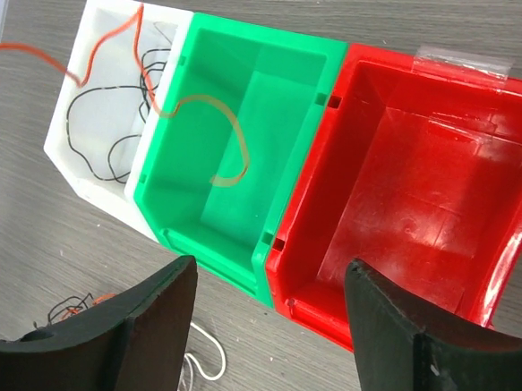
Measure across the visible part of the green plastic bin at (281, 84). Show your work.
True size ≈ 17.8 cm
Edges: (199, 263), (267, 27)
Size in the image = √((267 − 199)² + (263 − 27)²) = 246 px
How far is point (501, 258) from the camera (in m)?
0.182
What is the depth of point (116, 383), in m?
0.076
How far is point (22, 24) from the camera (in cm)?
49.8
